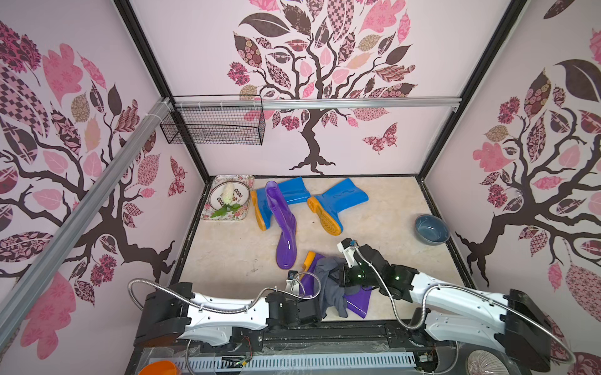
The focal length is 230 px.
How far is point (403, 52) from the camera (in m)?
0.82
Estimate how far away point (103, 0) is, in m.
0.67
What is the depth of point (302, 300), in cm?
60.9
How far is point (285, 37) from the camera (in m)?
0.78
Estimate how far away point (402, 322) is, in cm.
53.8
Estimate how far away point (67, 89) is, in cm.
53.9
